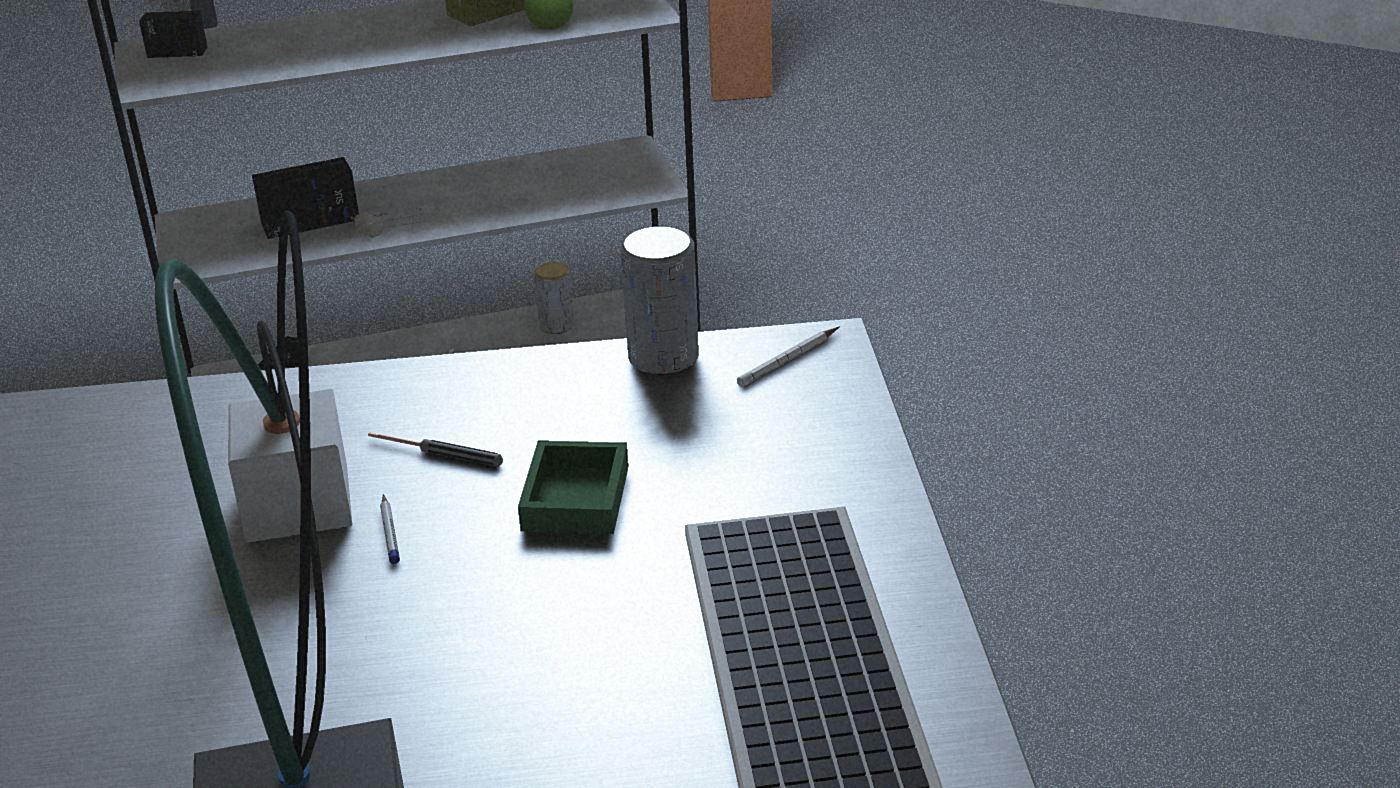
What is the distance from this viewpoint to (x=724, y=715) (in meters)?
1.194

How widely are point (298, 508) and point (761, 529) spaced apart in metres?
0.371

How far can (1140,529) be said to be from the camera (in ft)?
8.855

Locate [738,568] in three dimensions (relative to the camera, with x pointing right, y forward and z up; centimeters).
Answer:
(2.9, 131.5, -13.3)

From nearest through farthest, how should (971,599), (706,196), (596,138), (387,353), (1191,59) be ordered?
(971,599) → (387,353) → (706,196) → (596,138) → (1191,59)

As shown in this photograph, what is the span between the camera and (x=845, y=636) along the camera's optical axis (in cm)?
124.6

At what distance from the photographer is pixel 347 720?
3.991 ft

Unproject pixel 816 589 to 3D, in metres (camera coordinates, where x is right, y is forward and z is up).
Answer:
(0.087, 1.293, -0.146)

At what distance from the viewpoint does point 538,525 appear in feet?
4.548

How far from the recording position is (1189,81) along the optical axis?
412.8cm

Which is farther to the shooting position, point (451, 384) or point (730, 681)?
point (451, 384)

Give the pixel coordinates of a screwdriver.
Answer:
[450,450]

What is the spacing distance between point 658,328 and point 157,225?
170.1 centimetres

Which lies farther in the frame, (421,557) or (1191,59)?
(1191,59)

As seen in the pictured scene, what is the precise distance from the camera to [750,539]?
1.344 metres

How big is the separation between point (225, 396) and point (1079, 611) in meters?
1.420

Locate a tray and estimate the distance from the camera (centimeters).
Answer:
[574,487], 143.4 centimeters

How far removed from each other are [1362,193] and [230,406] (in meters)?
2.857

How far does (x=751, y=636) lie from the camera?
4.100 feet
